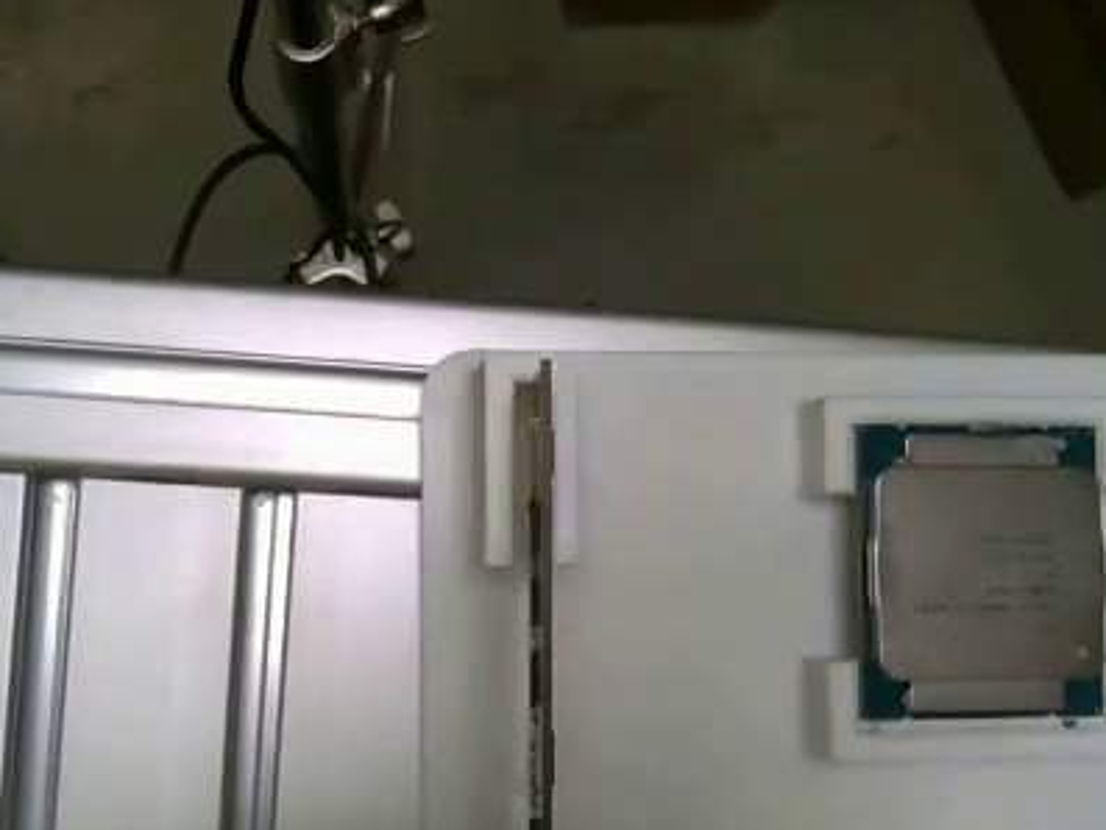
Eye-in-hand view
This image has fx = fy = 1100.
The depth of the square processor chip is 19 cm.
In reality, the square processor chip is 4 cm wide.
